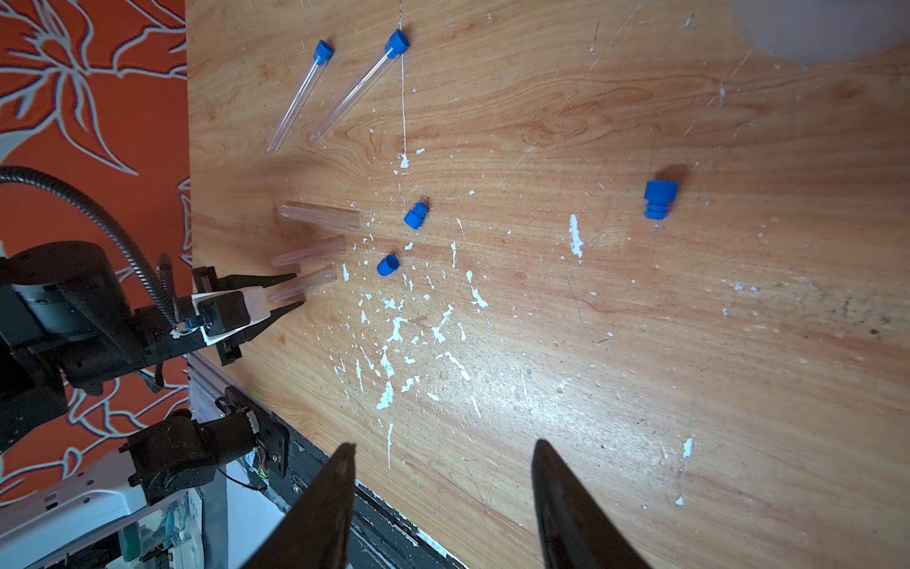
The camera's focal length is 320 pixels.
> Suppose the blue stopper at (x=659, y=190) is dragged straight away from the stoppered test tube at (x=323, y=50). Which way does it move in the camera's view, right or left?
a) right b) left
a
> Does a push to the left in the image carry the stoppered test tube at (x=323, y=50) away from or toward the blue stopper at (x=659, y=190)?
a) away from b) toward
a
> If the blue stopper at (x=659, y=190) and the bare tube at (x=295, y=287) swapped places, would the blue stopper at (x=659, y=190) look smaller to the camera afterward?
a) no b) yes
b
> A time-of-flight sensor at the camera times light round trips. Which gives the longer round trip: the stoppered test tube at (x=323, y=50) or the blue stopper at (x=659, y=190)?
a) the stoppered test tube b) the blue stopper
a
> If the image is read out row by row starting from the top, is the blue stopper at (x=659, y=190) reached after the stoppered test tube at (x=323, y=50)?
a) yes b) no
a
